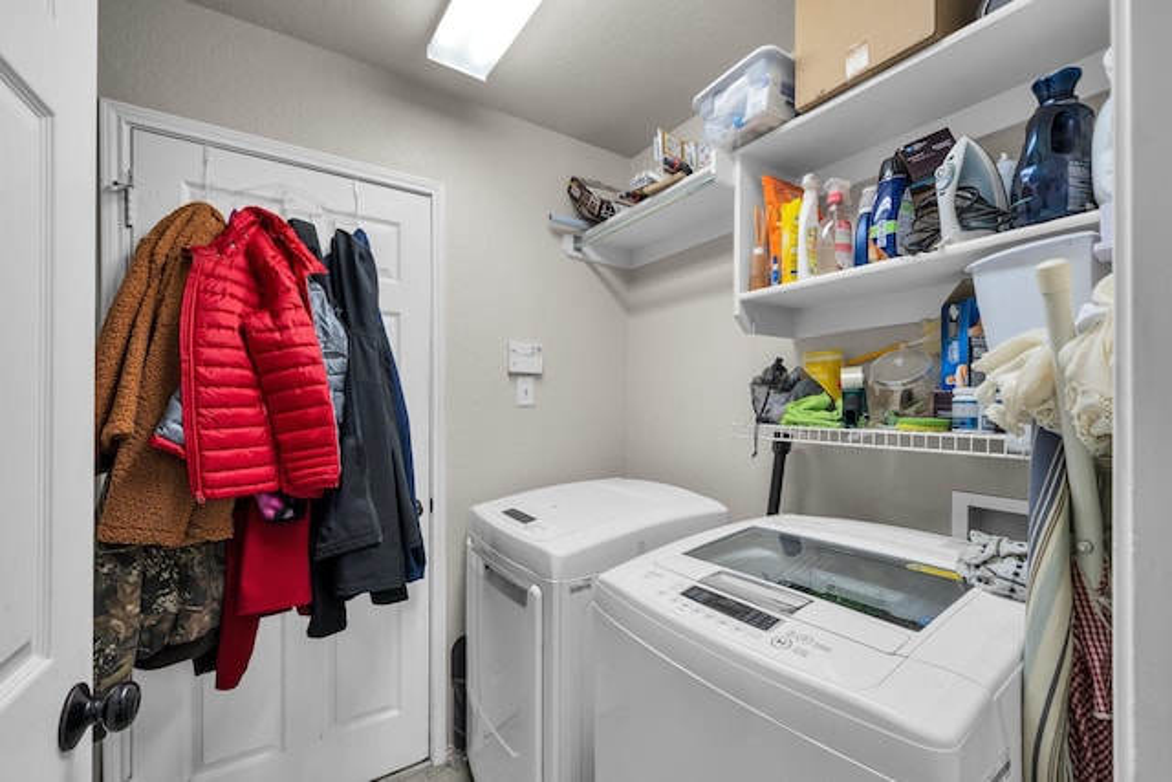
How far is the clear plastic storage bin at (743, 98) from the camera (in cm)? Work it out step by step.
Endpoints: (696, 113), (794, 62)
Physical size ≈ 28.7 cm
Apparent size = √((794 − 696)² + (113 − 62)²) = 110 px
Focal length ≈ 490 px
Depth = focal length × physical size / apparent size = 490 × 28.7 / 110 = 127.8 cm
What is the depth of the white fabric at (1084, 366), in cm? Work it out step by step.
Endpoints: (1103, 278), (1103, 459)
Physical size ≈ 18.6 cm
Apparent size = 459 − 278 = 181 px
Depth = focal length × physical size / apparent size = 490 × 18.6 / 181 = 50.4 cm
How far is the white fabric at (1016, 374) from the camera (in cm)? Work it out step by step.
Endpoints: (1017, 335), (1017, 434)
Physical size ≈ 12.4 cm
Apparent size = 434 − 335 = 99 px
Depth = focal length × physical size / apparent size = 490 × 12.4 / 99 = 61.4 cm
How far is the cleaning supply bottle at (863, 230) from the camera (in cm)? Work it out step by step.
Endpoints: (867, 186), (858, 266)
Physical size ≈ 18.8 cm
Apparent size = √((867 − 858)² + (266 − 186)²) = 81 px
Depth = focal length × physical size / apparent size = 490 × 18.8 / 81 = 113.7 cm
